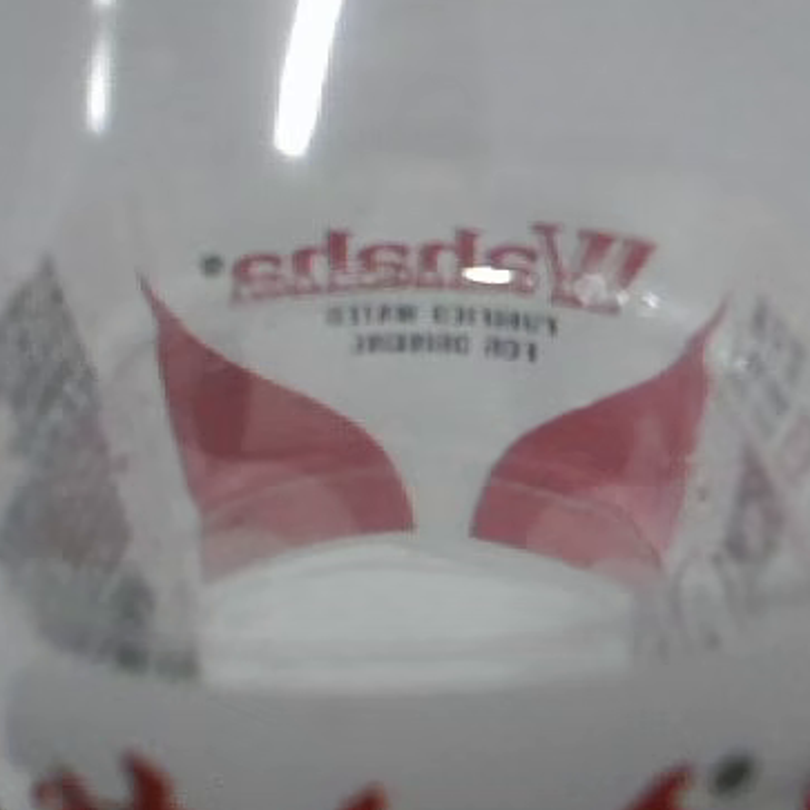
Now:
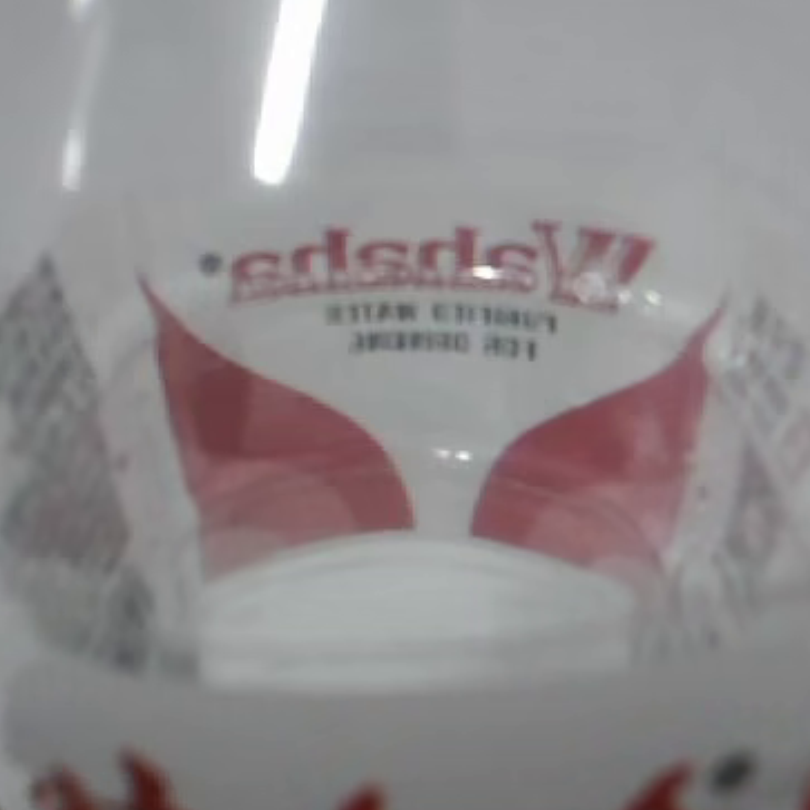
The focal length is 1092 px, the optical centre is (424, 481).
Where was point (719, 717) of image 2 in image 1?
on the gripper
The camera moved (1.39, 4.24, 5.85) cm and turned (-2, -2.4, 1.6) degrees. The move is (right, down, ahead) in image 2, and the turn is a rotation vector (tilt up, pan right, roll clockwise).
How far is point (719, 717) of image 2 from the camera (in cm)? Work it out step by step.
Match in image 1: it moves with the camera, so can't triangulate
Depth ≈ 9.9 cm
